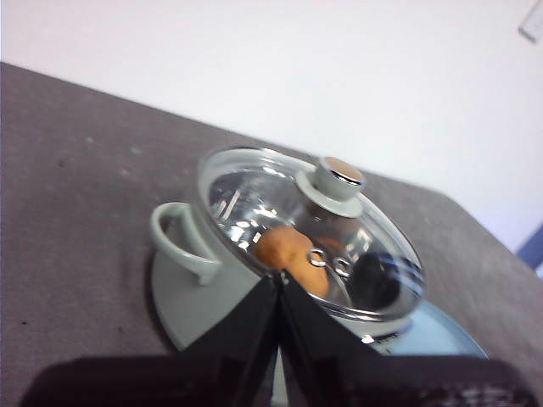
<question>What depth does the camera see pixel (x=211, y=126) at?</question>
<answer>approx. 83.0 cm</answer>
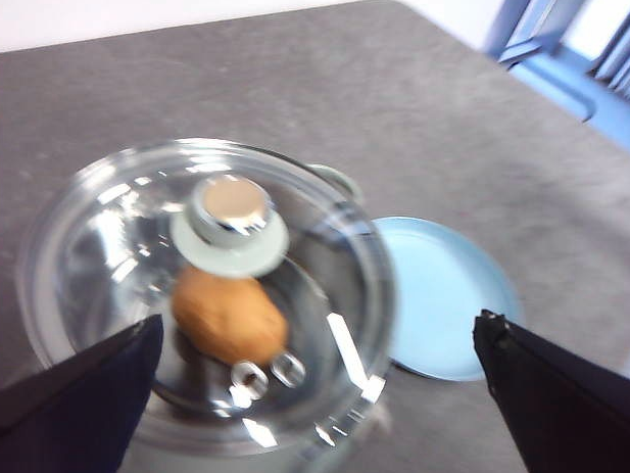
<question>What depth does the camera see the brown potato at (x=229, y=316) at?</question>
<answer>approx. 33.6 cm</answer>
